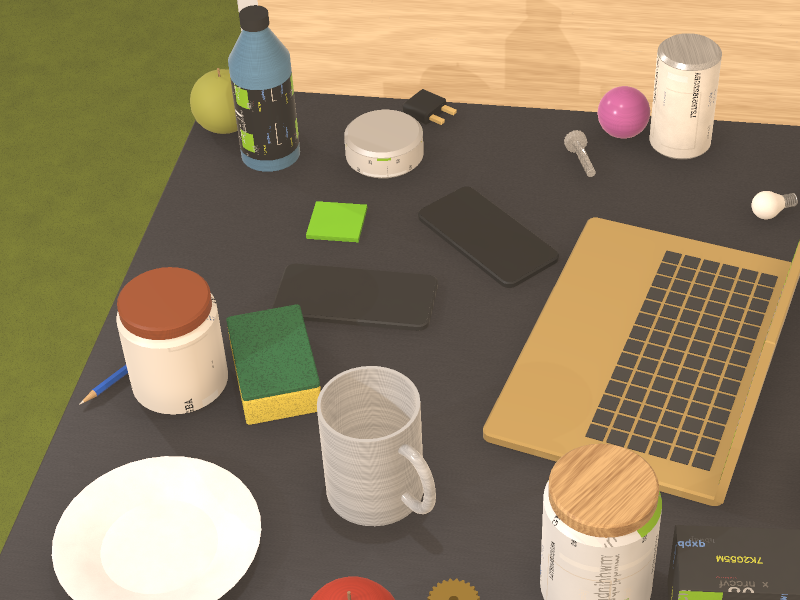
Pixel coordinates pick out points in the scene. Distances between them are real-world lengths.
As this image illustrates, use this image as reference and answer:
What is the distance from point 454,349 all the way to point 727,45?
0.700 metres

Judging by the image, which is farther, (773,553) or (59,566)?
(59,566)

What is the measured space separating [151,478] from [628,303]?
18.90 inches

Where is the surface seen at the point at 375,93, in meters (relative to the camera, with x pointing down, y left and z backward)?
(-0.280, 0.033, -2.042)

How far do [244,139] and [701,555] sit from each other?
0.716 metres

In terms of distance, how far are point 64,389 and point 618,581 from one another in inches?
68.42

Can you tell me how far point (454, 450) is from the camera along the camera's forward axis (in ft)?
4.369

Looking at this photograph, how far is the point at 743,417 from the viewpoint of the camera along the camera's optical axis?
1189mm

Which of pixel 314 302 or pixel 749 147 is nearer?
pixel 314 302

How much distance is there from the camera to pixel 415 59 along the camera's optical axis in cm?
199.3

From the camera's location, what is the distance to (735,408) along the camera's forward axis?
52.70 inches

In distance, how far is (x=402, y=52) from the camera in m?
1.989

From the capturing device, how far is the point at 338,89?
2048 mm

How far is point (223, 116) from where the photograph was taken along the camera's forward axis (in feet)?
5.397

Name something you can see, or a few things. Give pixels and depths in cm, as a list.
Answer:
- jar [172,340]: 131.2 cm
- bulb [772,203]: 152.3 cm

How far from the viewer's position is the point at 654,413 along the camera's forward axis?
4.386 ft

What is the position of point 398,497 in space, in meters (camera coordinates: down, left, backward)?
(0.165, 0.001, -1.256)

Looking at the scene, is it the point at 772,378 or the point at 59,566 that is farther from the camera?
the point at 772,378
